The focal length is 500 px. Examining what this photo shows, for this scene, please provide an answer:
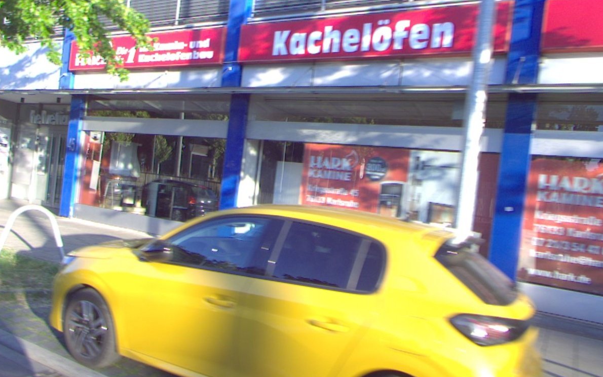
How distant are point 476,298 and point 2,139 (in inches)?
662

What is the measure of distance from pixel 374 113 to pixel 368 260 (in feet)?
24.2

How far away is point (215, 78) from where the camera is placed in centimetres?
999

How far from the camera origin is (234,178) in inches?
390

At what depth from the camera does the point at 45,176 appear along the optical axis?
17.2m

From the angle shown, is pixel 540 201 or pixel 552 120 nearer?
pixel 540 201

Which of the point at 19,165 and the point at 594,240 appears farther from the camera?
the point at 19,165

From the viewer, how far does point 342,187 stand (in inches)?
353

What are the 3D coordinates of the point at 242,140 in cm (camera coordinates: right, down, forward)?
(-118, -91, 988)

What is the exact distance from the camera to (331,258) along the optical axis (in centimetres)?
347

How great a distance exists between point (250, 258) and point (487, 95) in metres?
2.65

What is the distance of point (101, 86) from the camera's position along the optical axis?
11589 millimetres

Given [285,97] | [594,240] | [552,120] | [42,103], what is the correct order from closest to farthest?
1. [594,240]
2. [552,120]
3. [285,97]
4. [42,103]

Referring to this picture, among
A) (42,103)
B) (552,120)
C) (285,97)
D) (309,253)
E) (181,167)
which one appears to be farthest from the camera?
(181,167)

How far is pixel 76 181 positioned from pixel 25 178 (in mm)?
4486

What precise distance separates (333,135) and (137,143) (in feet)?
22.2

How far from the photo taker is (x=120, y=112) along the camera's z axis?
13.5 meters

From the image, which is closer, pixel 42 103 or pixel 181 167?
pixel 42 103

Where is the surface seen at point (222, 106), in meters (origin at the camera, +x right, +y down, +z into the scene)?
(-1.94, -1.93, 12.21)

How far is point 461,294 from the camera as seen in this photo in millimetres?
2860

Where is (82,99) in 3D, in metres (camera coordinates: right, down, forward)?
(-5.52, -2.16, 12.40)

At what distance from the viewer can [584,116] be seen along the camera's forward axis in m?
8.39

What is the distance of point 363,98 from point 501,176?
2942 mm
